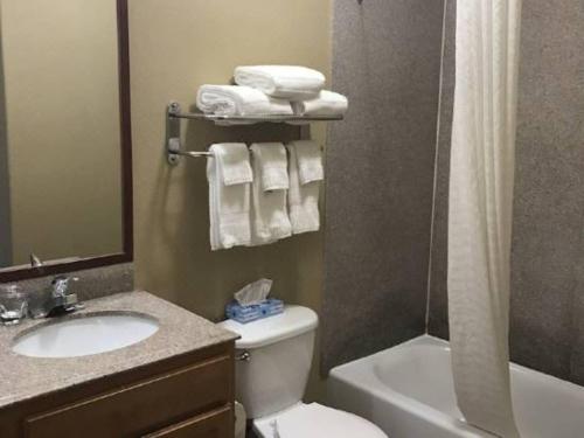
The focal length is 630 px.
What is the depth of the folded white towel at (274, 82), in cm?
201.0
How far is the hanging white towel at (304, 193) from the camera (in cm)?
220.0
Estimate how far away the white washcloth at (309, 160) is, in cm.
219.5
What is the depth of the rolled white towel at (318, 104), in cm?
214.3
